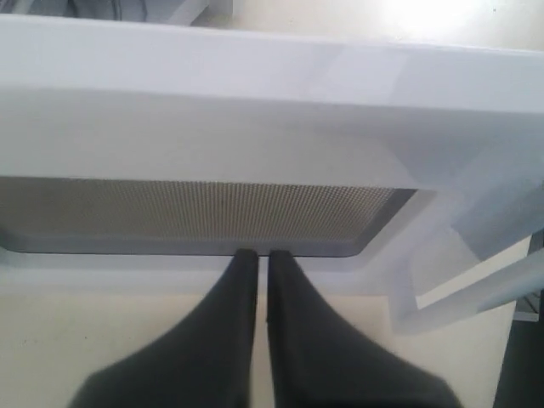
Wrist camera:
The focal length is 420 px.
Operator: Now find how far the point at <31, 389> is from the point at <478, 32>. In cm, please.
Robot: 59.6
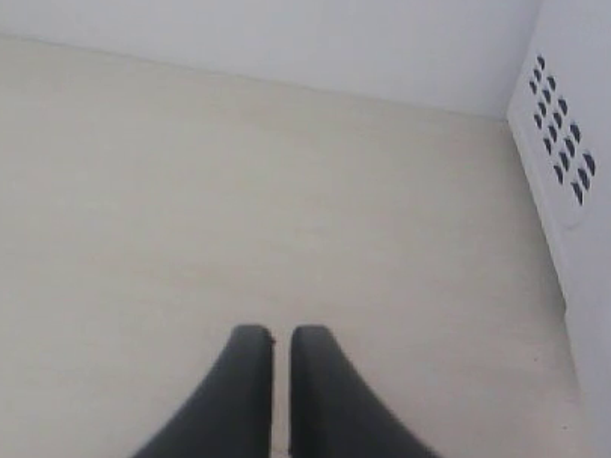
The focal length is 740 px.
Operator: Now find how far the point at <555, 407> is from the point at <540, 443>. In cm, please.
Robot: 2.9
